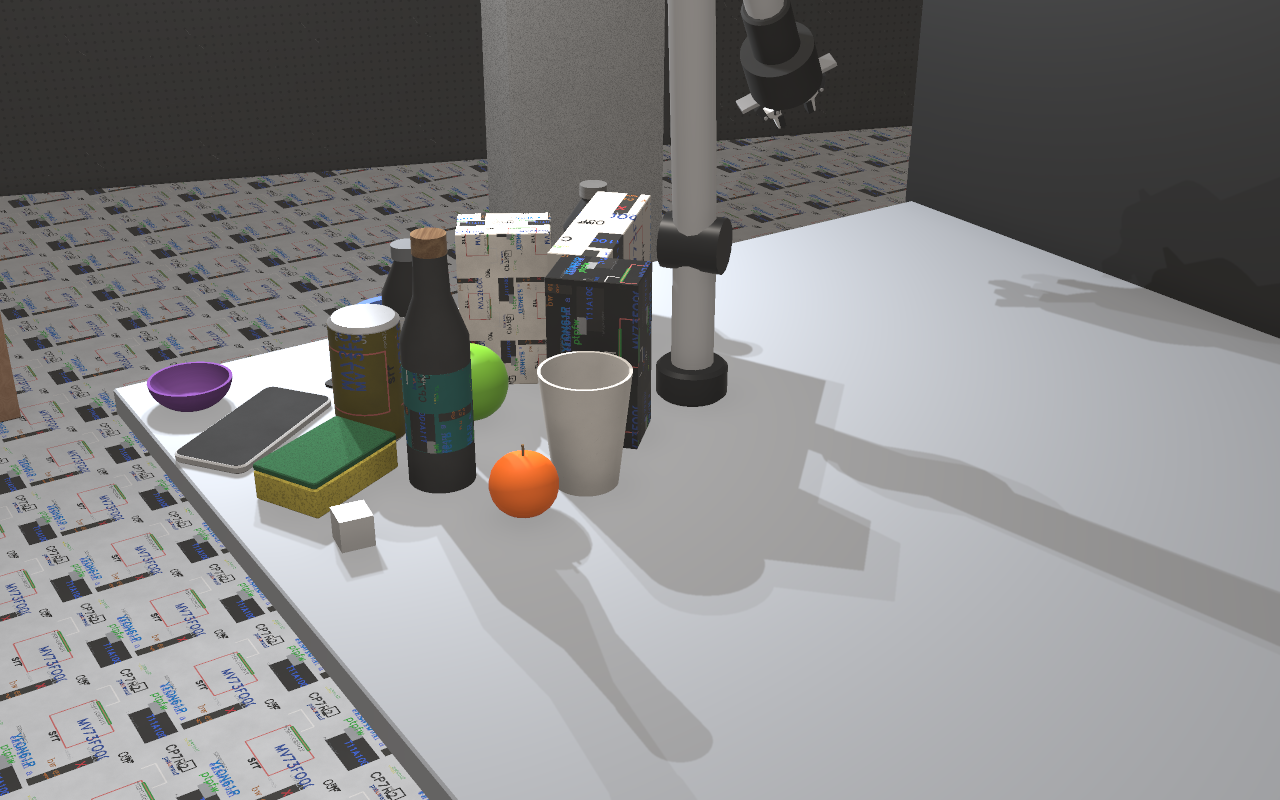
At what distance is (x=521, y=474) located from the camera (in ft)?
4.00

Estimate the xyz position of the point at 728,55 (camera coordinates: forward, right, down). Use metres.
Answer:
(4.999, 0.303, -1.179)

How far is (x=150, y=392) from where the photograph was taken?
1413mm

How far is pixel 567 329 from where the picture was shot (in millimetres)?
1325

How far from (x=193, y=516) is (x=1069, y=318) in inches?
69.65

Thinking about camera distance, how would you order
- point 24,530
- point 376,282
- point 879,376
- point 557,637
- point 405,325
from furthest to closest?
1. point 376,282
2. point 24,530
3. point 879,376
4. point 405,325
5. point 557,637

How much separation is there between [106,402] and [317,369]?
74.44 inches

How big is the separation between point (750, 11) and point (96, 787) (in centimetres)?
142.1

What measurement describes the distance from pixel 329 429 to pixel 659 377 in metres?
0.33

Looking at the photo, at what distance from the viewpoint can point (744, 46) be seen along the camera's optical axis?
5.401 feet

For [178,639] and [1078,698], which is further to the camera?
[178,639]

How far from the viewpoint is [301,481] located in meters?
1.24

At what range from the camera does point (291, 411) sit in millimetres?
1413

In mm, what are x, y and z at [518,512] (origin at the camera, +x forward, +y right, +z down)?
(1228, -102, 95)

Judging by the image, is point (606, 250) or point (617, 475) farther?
point (606, 250)

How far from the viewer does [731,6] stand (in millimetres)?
4928

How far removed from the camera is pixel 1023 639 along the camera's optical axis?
1094mm

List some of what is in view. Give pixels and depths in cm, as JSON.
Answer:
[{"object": "phone", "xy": [253, 430], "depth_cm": 137.7}, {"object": "cup", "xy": [585, 418], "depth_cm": 124.0}]
